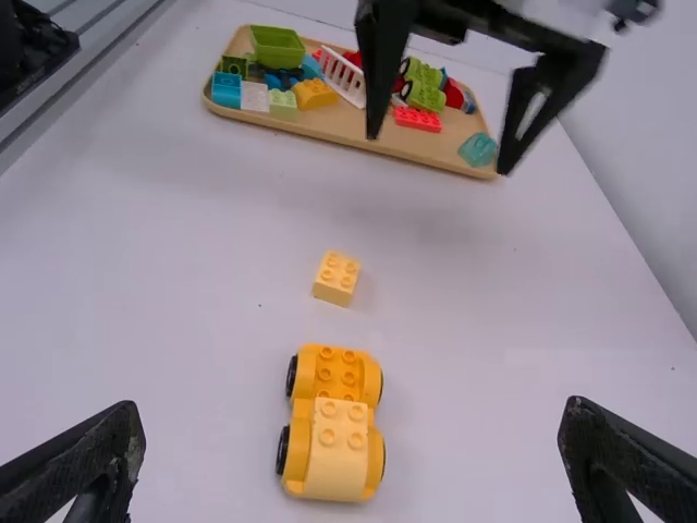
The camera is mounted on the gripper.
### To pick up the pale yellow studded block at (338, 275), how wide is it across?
Around 31mm, I'd say.

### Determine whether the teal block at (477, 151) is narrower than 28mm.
No.

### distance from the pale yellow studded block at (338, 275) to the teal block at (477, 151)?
roughly 300mm

